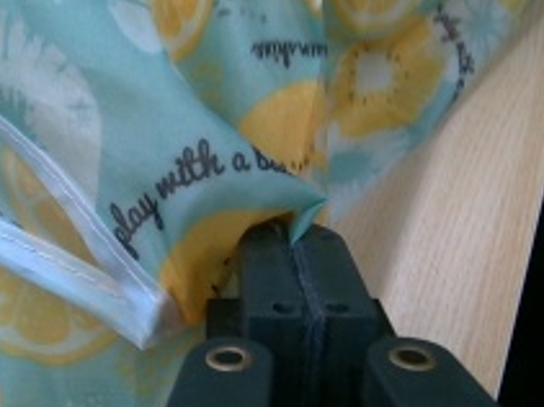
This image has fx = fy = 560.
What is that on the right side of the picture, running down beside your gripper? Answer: It's a light wood-grain surface, like a table or desk.
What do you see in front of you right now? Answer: I see my dark gripper closed on a light blue fabric item printed with yellow fruit slices and black script lettering, lying on a pale wooden surface.
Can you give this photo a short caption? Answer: Gripper pinching a fruit-print fabric
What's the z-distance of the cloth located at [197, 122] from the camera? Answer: 9 centimetres.
